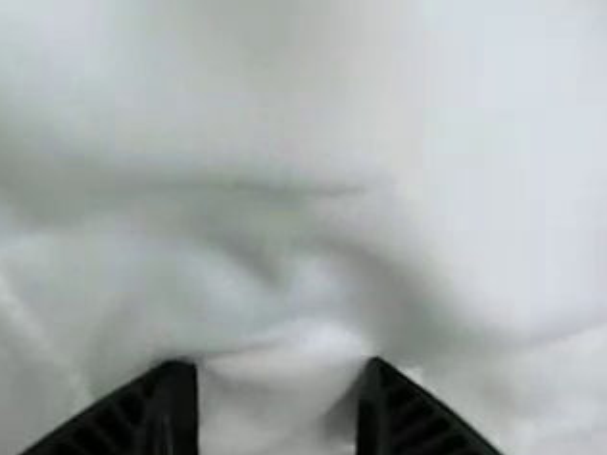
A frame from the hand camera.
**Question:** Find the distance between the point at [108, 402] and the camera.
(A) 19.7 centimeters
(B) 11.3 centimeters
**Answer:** B

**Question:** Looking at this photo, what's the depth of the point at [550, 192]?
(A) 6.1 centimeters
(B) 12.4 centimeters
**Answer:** B

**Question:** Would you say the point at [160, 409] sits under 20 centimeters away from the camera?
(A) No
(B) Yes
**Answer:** B

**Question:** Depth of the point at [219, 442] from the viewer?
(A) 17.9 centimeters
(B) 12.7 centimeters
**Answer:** B

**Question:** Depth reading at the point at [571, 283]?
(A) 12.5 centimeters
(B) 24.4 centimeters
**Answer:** A

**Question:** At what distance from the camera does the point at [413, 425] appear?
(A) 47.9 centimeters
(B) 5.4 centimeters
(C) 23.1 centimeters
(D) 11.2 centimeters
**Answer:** D

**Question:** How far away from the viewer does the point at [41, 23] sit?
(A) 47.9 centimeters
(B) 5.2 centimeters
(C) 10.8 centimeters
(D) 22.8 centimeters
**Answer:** C

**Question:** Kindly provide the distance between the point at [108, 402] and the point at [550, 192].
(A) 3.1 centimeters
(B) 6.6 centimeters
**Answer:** B

